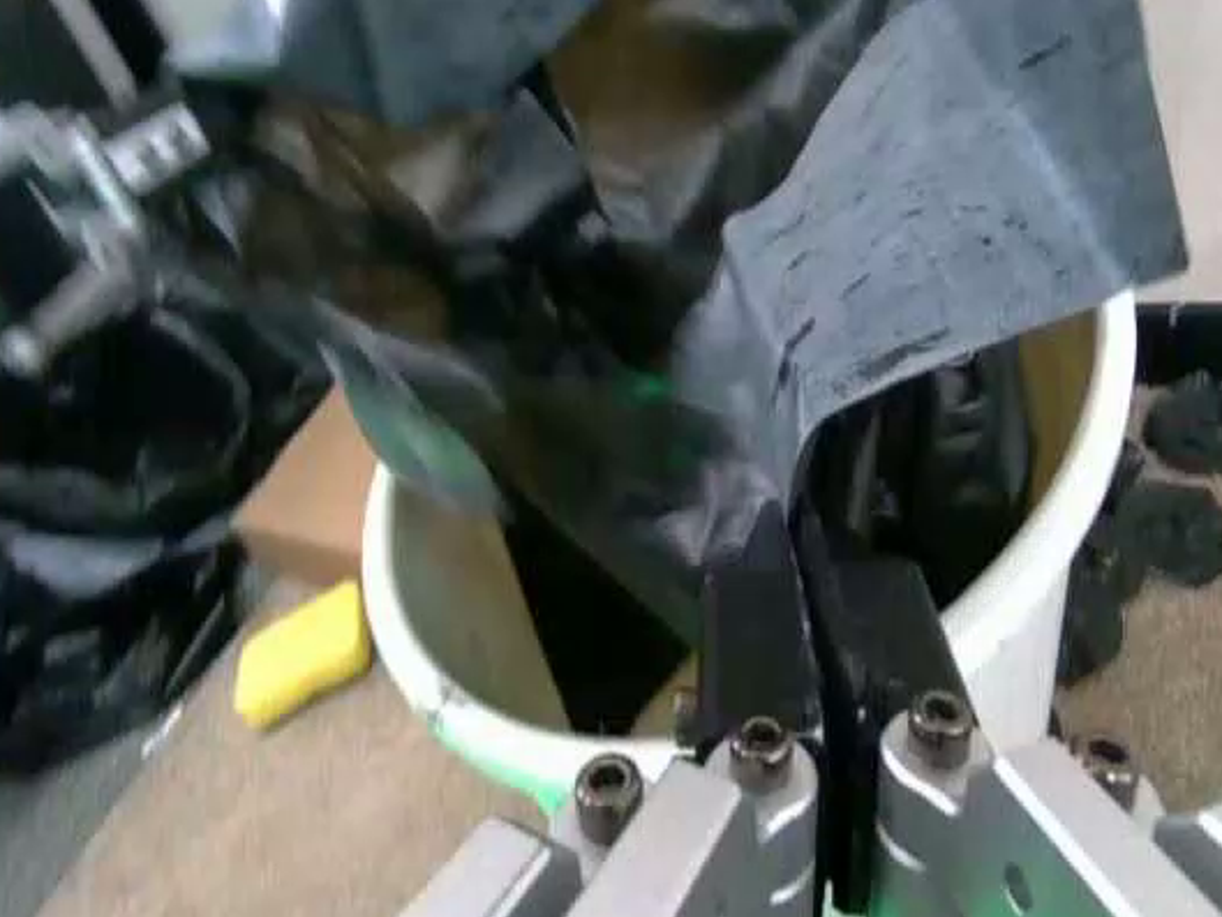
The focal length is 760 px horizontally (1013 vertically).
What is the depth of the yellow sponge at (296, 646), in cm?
64.4
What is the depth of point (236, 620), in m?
0.735
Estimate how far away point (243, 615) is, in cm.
73.8
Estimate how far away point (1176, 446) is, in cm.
52.2
